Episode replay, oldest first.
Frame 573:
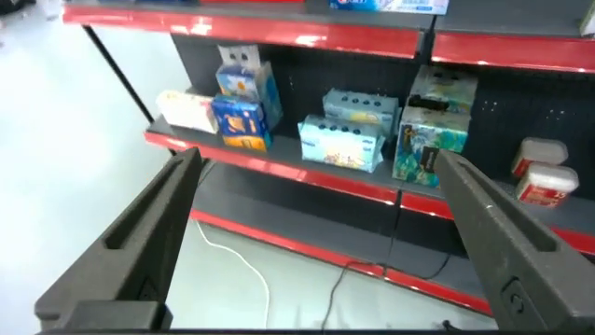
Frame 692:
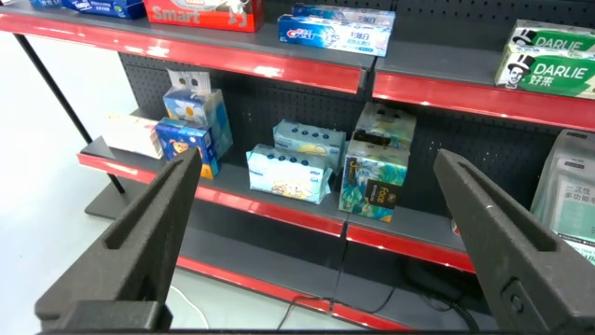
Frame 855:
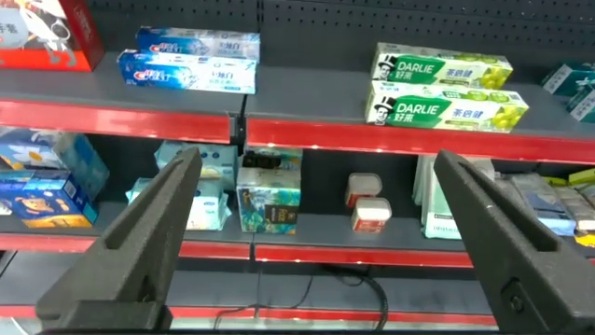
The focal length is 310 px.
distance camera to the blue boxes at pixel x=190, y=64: 44.6 centimeters
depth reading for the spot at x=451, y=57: 49.5 centimeters
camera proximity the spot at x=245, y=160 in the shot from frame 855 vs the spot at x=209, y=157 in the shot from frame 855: the spot at x=245, y=160 in the shot from frame 855
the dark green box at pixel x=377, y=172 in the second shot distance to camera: 66.5 centimeters
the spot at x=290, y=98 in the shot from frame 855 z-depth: 47.5 centimeters
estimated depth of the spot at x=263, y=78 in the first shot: 85.8 centimeters
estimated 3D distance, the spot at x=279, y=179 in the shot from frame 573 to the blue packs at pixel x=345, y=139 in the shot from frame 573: 58.5 centimeters
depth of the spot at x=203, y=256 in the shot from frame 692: 108.4 centimeters
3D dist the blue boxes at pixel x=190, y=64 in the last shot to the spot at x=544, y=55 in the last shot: 71.0 centimeters
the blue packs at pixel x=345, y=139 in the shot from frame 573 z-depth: 75.7 centimeters
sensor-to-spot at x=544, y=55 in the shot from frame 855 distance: 64.1 centimeters
